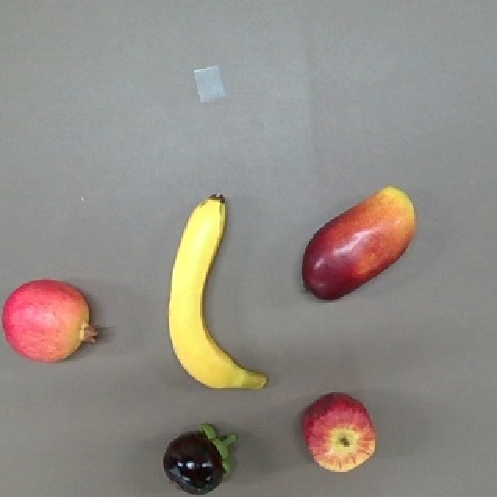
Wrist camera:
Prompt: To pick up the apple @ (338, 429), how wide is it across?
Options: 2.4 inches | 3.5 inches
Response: 2.4 inches

